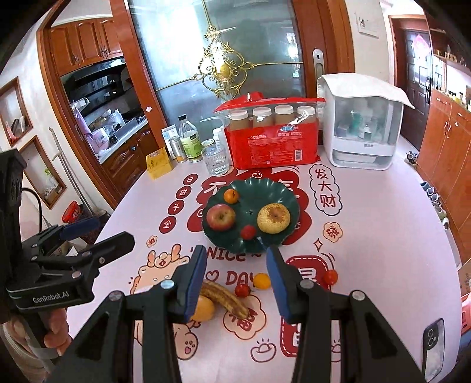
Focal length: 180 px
Does the left side of the frame lie nearer to the white box near (362, 124) than the right side does?

No.

With scissors working up from the picture's bottom, which of the yellow pear or the browned banana do they reach first?

The browned banana.

